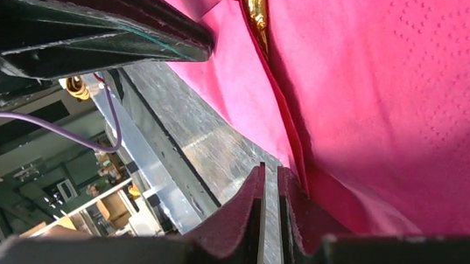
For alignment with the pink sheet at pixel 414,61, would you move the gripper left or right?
For alignment with the pink sheet at pixel 414,61, the direction of travel is right.
